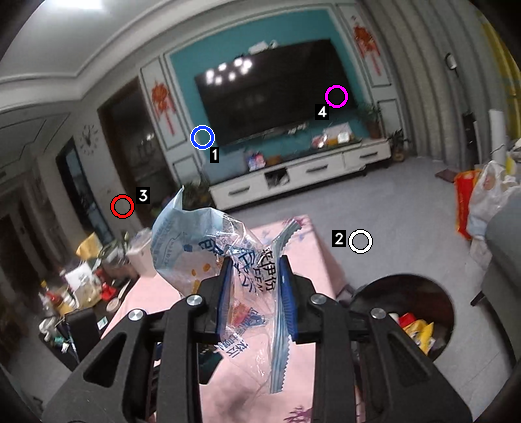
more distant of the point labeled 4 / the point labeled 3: point labeled 3
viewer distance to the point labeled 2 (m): 1.08
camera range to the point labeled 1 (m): 2.18
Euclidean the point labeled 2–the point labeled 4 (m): 1.67
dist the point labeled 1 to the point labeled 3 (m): 1.77
